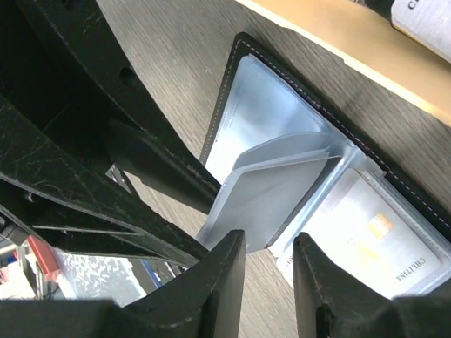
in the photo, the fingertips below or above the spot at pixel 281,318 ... above
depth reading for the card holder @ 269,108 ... 18cm
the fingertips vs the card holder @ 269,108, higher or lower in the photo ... lower
